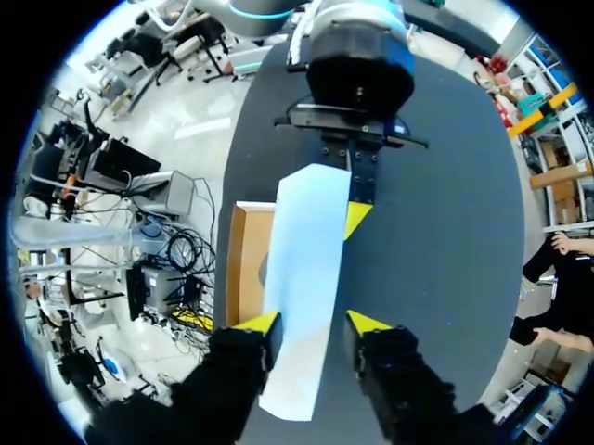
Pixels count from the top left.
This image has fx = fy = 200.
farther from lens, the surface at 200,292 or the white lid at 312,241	the surface at 200,292
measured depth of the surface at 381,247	28.4 cm
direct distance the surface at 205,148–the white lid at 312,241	139.4 cm
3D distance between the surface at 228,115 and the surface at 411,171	138.9 cm
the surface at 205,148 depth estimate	111.8 cm
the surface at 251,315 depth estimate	28.6 cm
